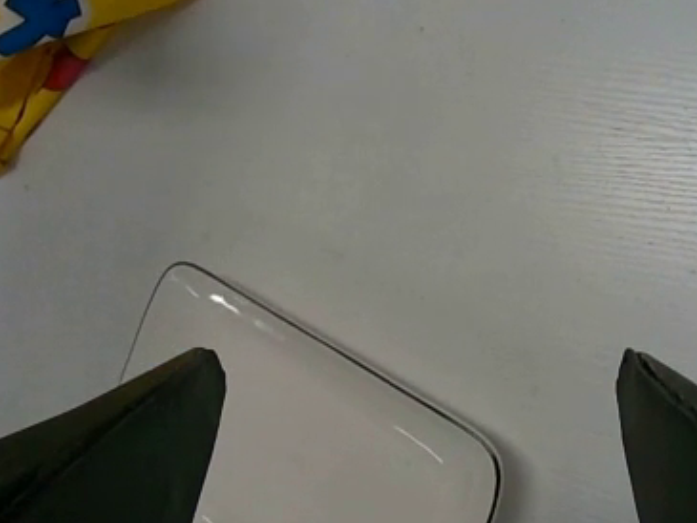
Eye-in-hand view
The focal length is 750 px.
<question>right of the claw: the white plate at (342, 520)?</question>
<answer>no</answer>
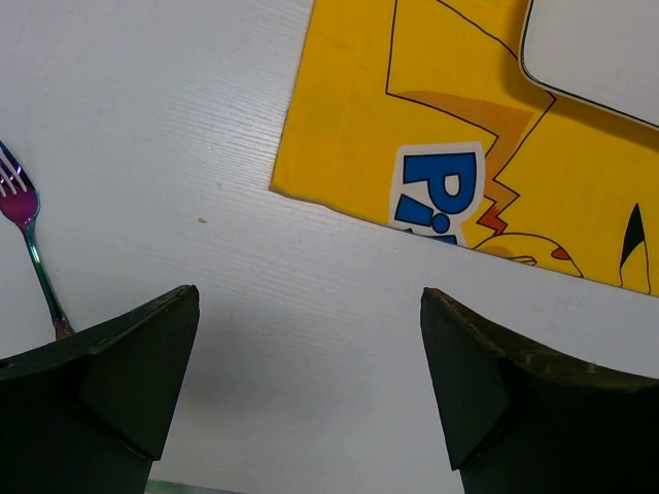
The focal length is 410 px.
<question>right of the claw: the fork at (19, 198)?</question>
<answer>no</answer>
